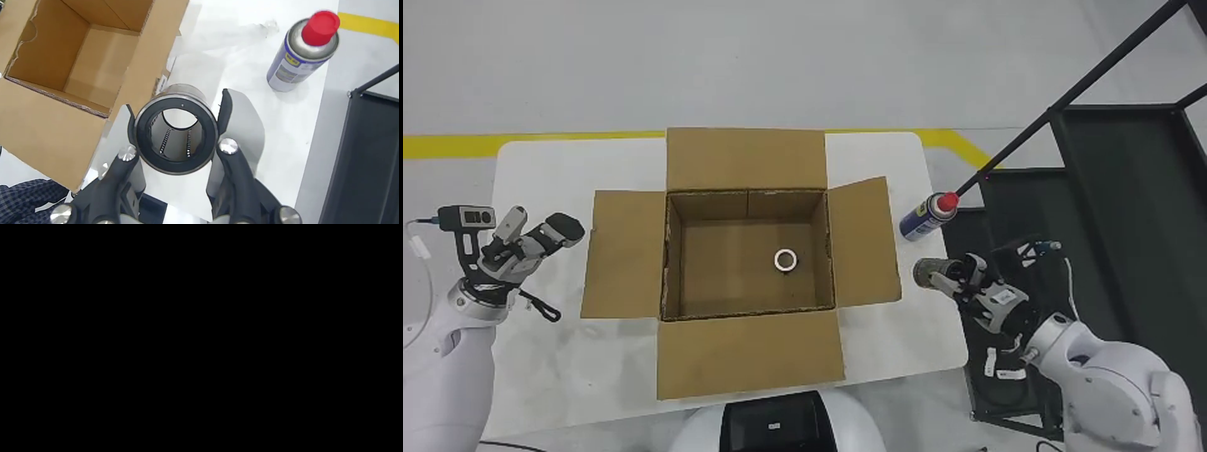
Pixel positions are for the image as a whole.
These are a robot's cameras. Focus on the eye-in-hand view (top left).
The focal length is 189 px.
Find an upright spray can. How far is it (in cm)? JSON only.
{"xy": [300, 60], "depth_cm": 24.4}
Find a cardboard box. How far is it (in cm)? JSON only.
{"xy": [105, 51], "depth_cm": 51.5}
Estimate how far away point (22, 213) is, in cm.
70.3
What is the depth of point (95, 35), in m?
0.534
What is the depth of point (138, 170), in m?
0.090
